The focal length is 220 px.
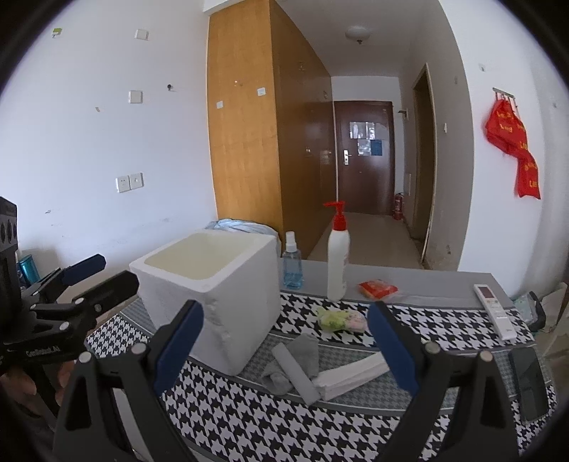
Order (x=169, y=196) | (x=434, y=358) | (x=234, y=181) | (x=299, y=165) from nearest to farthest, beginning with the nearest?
1. (x=434, y=358)
2. (x=169, y=196)
3. (x=234, y=181)
4. (x=299, y=165)

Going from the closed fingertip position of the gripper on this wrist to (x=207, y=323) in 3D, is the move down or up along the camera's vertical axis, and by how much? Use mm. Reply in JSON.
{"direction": "down", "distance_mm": 59}

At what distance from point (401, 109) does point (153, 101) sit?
3555mm

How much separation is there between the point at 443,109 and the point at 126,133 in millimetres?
2202

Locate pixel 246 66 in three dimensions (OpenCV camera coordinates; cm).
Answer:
(-27.7, -127.1, 118.4)

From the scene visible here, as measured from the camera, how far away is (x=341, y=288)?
419 mm

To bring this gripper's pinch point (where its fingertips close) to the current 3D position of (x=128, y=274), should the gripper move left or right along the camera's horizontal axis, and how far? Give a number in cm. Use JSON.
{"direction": "left", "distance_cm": 10.8}

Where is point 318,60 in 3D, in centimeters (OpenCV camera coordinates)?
(46.7, -248.5, 219.9)

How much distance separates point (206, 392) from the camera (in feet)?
0.784

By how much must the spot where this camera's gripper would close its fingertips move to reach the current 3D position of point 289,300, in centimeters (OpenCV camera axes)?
(0.8, 8.7, 31.8)

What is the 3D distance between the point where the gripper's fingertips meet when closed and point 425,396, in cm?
9.7

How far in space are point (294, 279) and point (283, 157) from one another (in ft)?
3.930

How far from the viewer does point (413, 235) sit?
2.504 metres

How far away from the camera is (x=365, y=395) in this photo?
0.223 metres

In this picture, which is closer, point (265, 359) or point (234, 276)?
point (234, 276)

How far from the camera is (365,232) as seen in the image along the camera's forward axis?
2.822m

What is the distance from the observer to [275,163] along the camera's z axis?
1.416 meters

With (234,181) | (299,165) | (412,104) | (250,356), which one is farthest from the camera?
(412,104)

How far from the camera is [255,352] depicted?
12.55 inches

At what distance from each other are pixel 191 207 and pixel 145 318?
1.216 m

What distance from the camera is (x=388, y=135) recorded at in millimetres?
3053

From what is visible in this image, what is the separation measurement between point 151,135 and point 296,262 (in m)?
1.226

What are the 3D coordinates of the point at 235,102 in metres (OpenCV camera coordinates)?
(-0.362, -1.016, 1.330)

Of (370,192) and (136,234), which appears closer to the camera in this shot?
(136,234)

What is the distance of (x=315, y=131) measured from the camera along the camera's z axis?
7.360 feet

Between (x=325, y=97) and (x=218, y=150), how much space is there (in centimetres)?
213.2

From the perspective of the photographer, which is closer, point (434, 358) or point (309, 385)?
point (434, 358)
